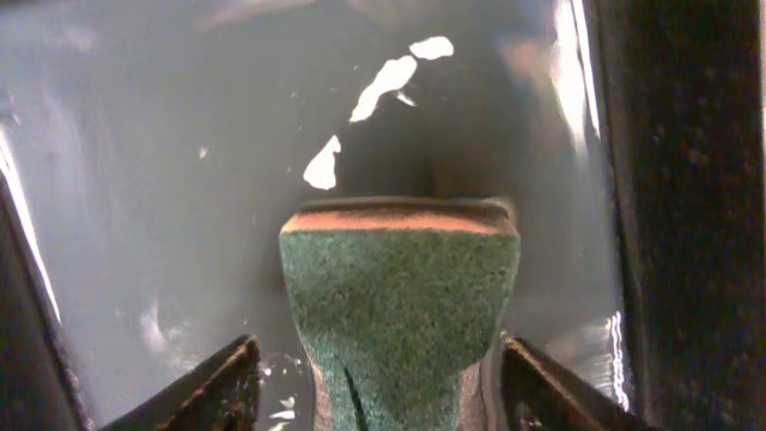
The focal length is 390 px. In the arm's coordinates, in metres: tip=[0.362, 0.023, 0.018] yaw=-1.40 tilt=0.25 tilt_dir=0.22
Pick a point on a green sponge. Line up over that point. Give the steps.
Green sponge: at (400, 263)
Going straight down, the gripper lands at: (378, 356)
Offset right in the picture ~ 0.005 m
Offset up in the picture ~ 0.027 m
Picture right, in the arm's axes = (cos(yaw), sin(yaw)) = (cos(-1.40), sin(-1.40)) = (0.170, -0.985)
Picture up, in the arm's axes = (-sin(yaw), cos(yaw)) = (0.985, 0.170)
Move = offset right * picture right + offset up * picture up = 0.005 * (0.170, -0.985) + 0.027 * (0.985, 0.170) = (0.027, 0.000) m
New position = tip + move = (0.362, 0.023) + (0.027, 0.000) = (0.389, 0.023) m
Distance to move = sqrt(0.027**2 + 0.000**2) = 0.027 m
Lined up to begin with (within 0.02 m)? 0.027 >= 0.02, so no
